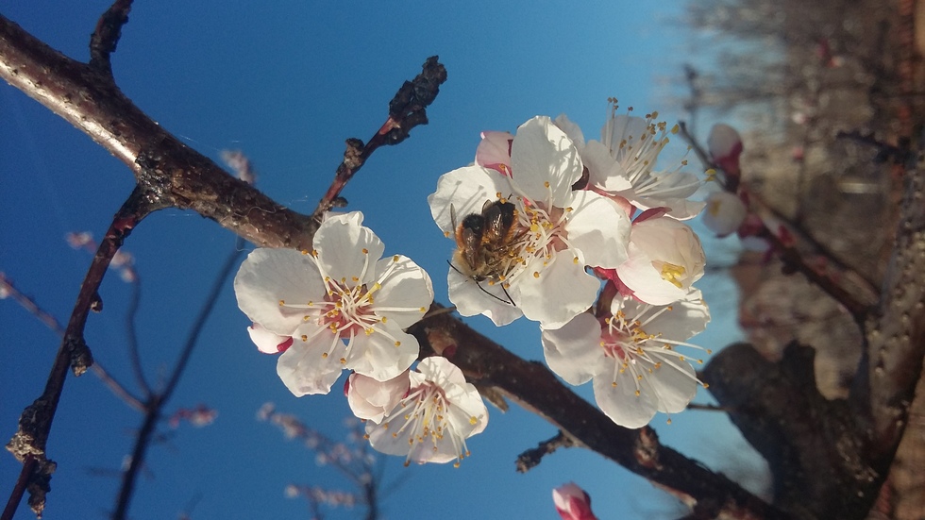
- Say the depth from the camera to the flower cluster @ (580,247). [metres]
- 0.075 meters
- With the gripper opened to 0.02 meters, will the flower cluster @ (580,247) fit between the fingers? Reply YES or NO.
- NO
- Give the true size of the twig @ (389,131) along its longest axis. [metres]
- 0.026 meters
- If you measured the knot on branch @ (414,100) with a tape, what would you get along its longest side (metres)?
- 0.013 meters
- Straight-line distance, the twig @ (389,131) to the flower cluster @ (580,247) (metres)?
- 0.029 meters
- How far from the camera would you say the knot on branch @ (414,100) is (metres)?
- 0.077 meters
